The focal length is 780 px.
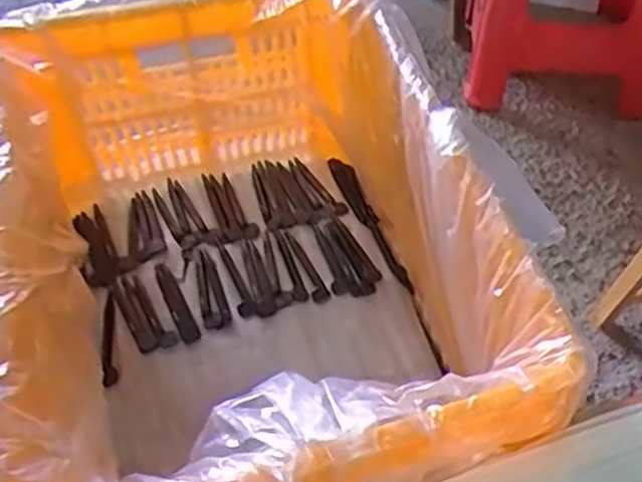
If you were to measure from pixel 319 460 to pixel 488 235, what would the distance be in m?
0.206

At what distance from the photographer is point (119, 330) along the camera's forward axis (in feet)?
2.407

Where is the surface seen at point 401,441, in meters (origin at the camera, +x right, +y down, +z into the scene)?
(0.046, 0.115, 0.439)

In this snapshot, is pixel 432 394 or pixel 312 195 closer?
pixel 432 394

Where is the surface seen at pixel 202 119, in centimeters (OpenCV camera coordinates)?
(-11.2, -11.6, 78.8)

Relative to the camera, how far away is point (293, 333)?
2.290 feet

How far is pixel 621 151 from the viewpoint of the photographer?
1356mm

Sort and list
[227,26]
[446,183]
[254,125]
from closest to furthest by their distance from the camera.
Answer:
[446,183]
[227,26]
[254,125]

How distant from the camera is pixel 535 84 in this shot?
142.7 centimetres

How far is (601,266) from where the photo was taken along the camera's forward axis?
1229 millimetres

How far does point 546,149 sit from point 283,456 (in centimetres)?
109.5

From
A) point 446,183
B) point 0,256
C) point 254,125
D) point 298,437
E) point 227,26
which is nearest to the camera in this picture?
point 298,437

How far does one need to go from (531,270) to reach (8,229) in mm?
337

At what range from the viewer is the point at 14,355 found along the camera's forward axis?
0.476 meters

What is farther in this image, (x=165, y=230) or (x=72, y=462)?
(x=165, y=230)

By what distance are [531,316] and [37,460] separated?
306 millimetres

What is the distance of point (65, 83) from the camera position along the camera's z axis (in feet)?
2.171

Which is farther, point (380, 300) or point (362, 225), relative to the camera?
point (362, 225)

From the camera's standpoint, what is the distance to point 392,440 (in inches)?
17.26

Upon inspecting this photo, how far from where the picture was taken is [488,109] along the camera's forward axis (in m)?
1.451

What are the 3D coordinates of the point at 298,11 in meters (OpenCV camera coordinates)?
(-0.017, -0.198, 0.706)

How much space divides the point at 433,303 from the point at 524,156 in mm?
739

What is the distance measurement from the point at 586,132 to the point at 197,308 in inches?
37.00
